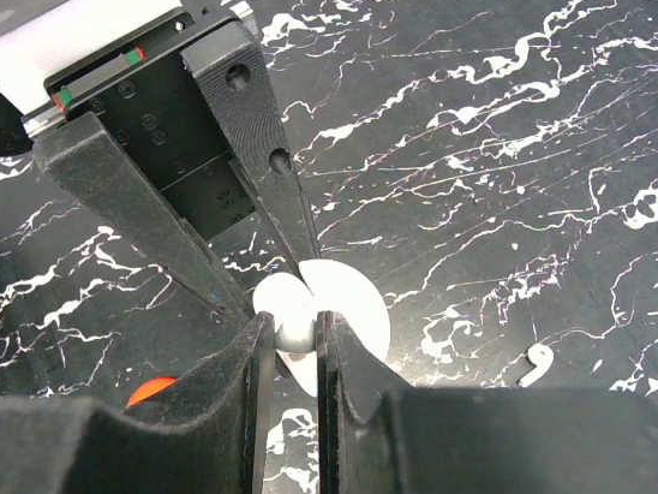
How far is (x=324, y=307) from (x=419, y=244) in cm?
21.5

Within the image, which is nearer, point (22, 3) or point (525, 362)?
point (22, 3)

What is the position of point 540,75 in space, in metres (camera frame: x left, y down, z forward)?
(-0.185, -0.150, 0.418)

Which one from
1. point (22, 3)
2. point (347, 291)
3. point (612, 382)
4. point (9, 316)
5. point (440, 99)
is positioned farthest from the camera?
point (440, 99)

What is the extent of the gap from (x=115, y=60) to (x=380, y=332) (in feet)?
0.391

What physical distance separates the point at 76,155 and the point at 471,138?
1.088 feet

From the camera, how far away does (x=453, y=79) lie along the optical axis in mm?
418

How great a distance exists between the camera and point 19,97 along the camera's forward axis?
0.463 feet

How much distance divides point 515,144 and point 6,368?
434 millimetres

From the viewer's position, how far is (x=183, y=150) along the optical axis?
0.173m

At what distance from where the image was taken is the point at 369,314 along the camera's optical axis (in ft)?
0.531

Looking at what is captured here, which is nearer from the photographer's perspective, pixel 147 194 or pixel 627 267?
pixel 147 194

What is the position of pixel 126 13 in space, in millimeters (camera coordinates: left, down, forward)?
(60, -69, 140)

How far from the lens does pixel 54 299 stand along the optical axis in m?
0.358

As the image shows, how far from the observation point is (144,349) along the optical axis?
13.53 inches

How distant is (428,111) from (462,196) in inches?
3.27

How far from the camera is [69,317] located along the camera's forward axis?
13.89 inches

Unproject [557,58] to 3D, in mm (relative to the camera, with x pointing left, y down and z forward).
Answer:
(-202, -166, 424)

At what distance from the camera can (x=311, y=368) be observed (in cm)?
16.6

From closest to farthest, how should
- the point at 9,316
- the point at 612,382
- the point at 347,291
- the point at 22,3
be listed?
the point at 22,3 < the point at 347,291 < the point at 612,382 < the point at 9,316

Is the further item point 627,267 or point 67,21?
point 627,267

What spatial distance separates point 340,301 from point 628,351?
279 millimetres

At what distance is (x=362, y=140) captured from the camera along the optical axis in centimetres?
39.9
